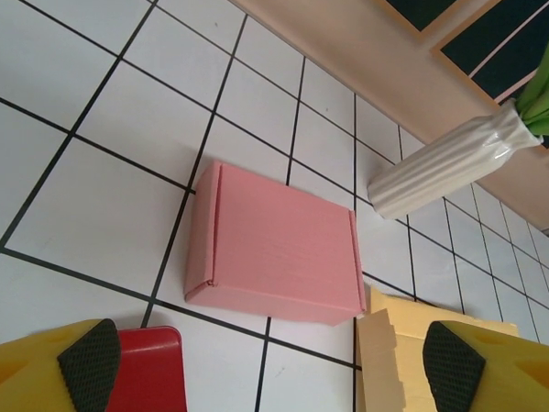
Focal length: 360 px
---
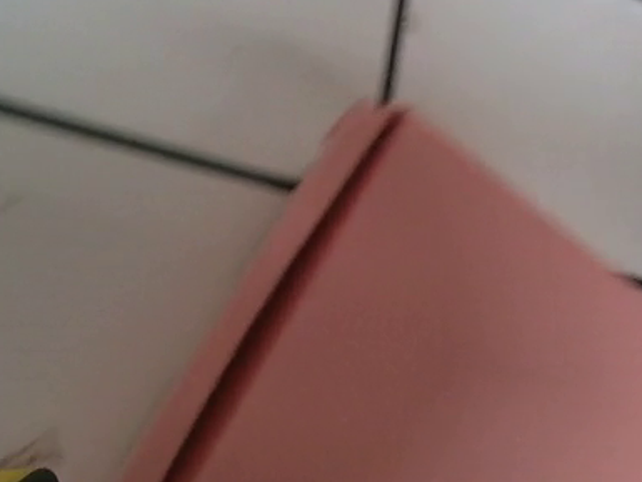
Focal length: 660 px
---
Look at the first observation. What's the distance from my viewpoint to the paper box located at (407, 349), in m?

Approx. 0.388 m

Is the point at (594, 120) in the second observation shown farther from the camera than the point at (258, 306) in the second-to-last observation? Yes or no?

No

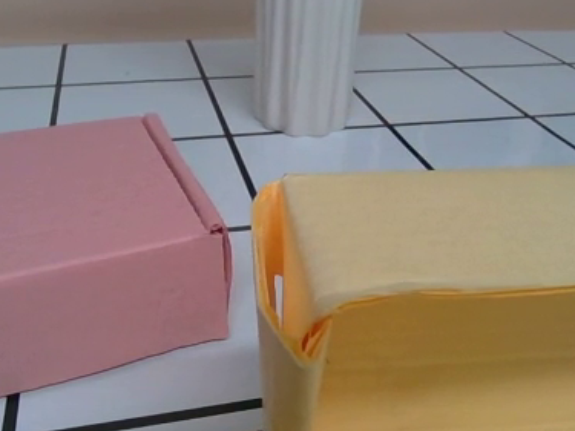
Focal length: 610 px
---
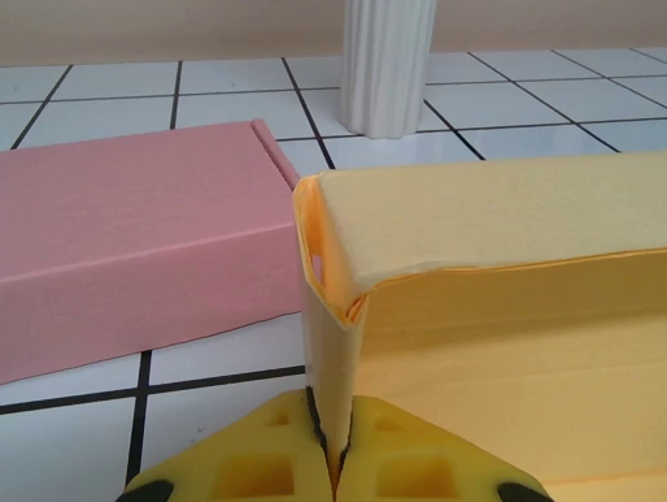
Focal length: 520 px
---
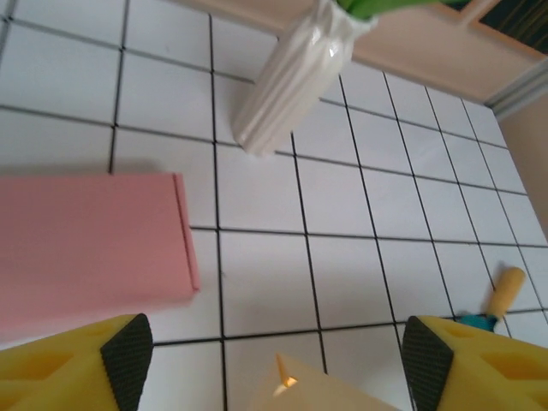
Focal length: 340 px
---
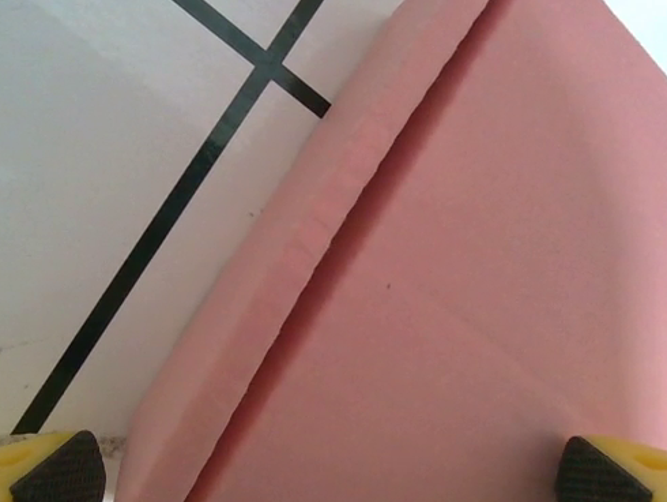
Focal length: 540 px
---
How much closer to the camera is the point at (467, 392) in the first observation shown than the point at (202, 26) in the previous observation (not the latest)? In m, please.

0.352 m

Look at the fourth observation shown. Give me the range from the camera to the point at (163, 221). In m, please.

Approx. 0.188 m

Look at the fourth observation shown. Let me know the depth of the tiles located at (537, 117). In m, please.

Approx. 0.397 m

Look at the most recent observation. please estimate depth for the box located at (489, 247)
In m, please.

Approx. 0.096 m

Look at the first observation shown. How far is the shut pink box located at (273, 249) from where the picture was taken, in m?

Approx. 0.286 m

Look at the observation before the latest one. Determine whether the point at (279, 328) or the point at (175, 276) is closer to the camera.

The point at (175, 276)

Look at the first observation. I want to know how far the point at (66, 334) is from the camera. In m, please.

Approx. 0.080 m

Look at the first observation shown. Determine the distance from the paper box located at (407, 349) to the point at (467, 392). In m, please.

Approx. 0.347 m

